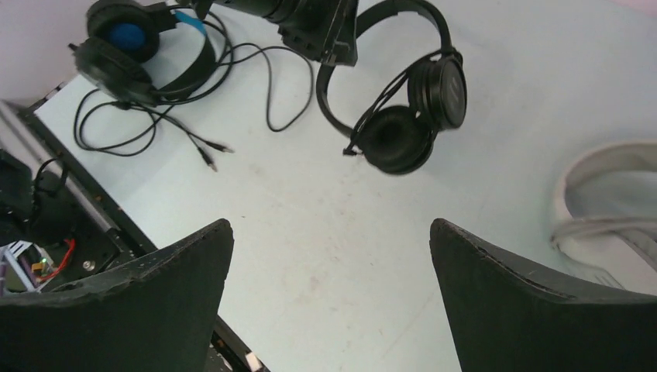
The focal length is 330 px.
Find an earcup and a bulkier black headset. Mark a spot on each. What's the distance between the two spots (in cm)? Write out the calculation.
Earcup: pixel (393, 142), depth ≈ 31.6 cm
Bulkier black headset: pixel (126, 25), depth ≈ 51.2 cm
Difference across the image ≈ 43.1 cm
Depth difference = 51.2 - 31.6 = 19.6 cm
Distance = sqrt(difference across the image^2 + depth difference^2) = sqrt(43.1^2 + 19.6^2) = 47.3 cm
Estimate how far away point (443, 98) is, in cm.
28.8
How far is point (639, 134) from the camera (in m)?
0.419
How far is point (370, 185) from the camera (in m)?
0.440
